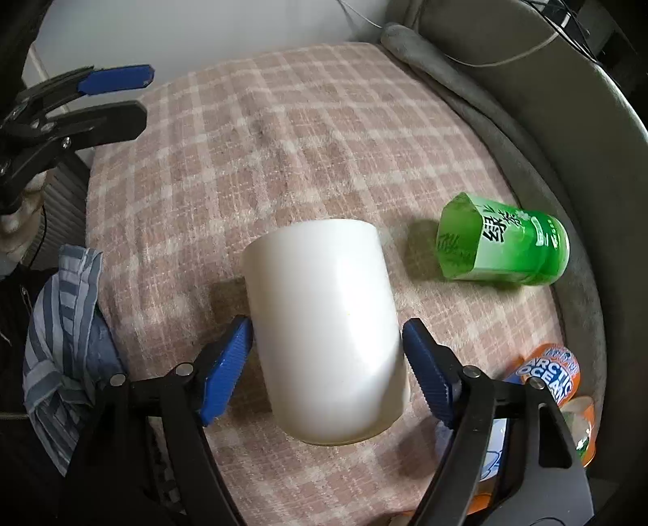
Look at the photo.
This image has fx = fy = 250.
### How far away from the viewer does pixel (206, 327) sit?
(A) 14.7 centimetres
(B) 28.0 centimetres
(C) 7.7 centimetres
(A)

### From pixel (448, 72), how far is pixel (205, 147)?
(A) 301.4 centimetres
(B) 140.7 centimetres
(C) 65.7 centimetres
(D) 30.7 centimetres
(D)

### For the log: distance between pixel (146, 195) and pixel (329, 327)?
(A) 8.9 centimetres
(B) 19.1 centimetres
(B)

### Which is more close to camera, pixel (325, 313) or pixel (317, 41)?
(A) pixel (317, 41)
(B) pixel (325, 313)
(B)

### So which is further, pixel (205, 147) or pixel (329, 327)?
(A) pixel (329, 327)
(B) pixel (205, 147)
(B)

